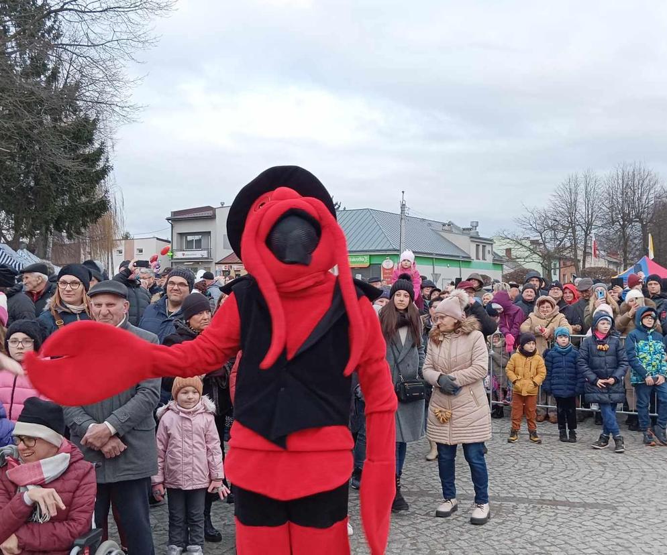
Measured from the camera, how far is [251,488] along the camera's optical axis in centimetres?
247

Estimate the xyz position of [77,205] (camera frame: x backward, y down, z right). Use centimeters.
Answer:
(-2134, -254, -901)

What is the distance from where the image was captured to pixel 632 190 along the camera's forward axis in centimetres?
3712

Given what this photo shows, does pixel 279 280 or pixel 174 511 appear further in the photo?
pixel 174 511

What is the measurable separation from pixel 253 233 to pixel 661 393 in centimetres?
709

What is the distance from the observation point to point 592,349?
782 centimetres

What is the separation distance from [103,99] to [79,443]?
1500cm

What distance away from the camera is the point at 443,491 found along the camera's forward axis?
534 centimetres

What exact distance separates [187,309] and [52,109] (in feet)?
46.8

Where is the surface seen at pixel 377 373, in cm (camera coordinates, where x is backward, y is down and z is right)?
(-271, 43, 20)

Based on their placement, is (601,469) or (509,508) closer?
(509,508)

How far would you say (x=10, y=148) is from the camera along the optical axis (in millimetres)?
15531

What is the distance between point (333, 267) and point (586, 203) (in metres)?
38.9

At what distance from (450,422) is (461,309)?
981 mm

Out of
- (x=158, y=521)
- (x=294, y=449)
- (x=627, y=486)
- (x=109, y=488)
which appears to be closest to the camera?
(x=294, y=449)

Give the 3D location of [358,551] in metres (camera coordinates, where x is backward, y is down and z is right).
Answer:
(-4.55, 2.06, 0.19)

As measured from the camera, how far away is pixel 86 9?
16.4 m

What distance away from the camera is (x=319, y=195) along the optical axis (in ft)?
9.20

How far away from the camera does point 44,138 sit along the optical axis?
16312 millimetres

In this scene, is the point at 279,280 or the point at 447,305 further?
the point at 447,305

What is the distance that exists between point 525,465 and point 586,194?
3486cm

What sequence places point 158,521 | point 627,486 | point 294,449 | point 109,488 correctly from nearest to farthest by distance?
point 294,449
point 109,488
point 158,521
point 627,486

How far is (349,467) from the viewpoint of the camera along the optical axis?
2.60 m
